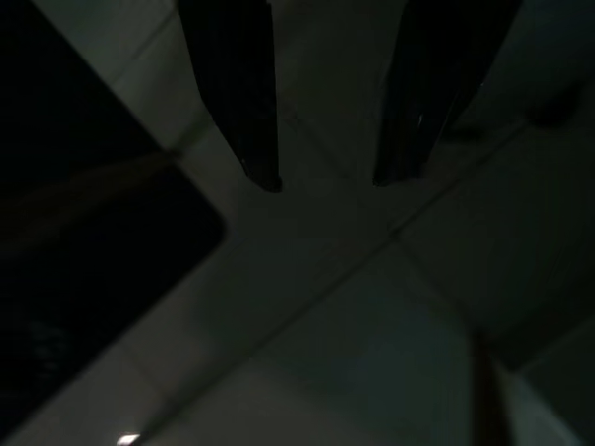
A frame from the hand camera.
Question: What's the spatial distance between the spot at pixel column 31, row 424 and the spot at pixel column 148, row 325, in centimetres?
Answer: Approximately 40.5 centimetres

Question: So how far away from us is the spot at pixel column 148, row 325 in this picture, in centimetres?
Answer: Approximately 79.0 centimetres

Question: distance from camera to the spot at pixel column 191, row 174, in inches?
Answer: Approximately 28.1 inches

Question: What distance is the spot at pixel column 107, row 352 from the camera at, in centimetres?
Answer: Approximately 80.8 centimetres

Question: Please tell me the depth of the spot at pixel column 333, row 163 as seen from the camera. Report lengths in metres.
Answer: Approximately 0.673 metres

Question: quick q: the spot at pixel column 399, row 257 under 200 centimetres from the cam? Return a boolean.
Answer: True

